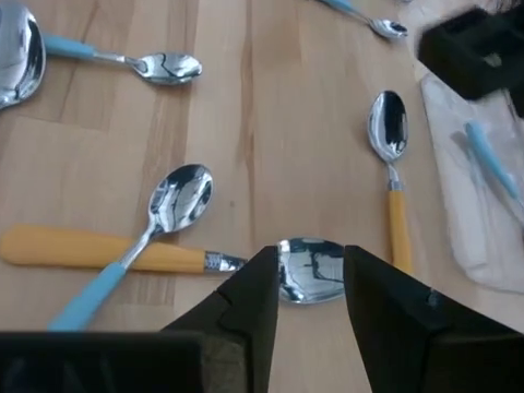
Is the orange-handled spoon at (105,251) within 2 inches of the gripper's line of approach?
A: Yes
B: No
B
The orange-handled spoon at (105,251): still ahead of the fingertips after they advance 1 inch in the direction they face?
A: Yes
B: No
A
